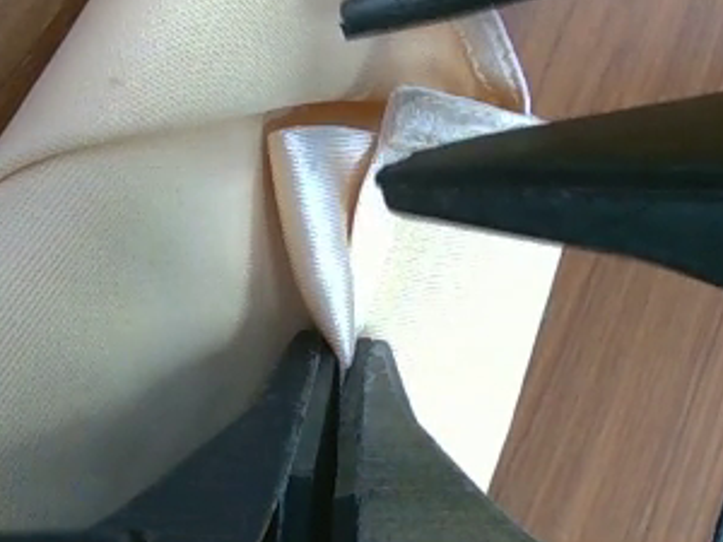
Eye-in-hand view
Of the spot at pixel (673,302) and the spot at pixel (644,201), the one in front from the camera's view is the spot at pixel (644,201).
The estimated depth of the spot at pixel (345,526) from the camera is 0.080 m.
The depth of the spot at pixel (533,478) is 0.221 m.
